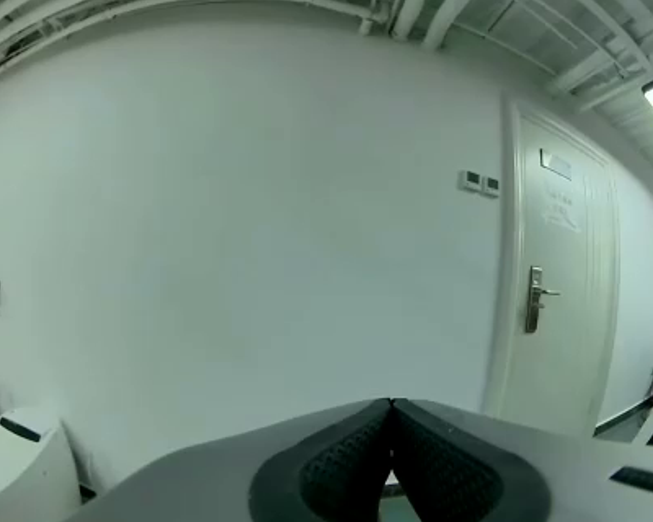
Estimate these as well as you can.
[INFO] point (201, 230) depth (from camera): 1.00 m
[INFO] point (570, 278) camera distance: 1.06 m
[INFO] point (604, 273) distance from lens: 1.07 m
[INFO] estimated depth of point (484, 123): 1.12 m
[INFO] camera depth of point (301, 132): 1.07 m
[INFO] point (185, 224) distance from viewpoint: 1.00 m
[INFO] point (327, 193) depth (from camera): 1.04 m
